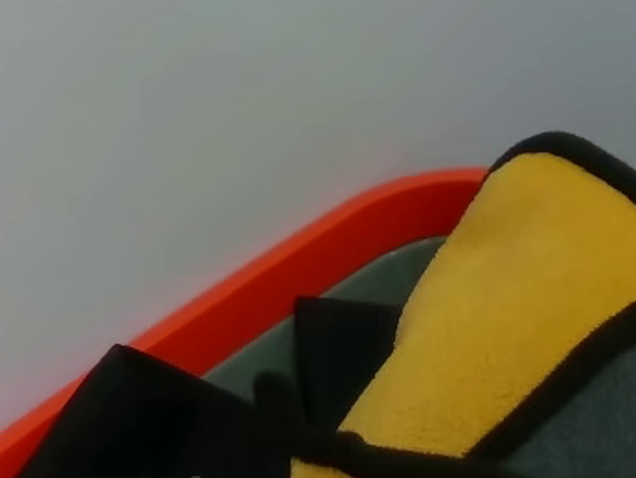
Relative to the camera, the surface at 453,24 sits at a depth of 43.2 centimetres.
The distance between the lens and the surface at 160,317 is 38.0 centimetres.
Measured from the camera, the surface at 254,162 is 38.8 centimetres away.
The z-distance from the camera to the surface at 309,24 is 38.7 centimetres.
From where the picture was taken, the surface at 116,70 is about 34.4 centimetres away.
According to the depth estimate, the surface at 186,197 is 37.4 centimetres from the camera.
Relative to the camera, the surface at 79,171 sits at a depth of 34.5 centimetres.
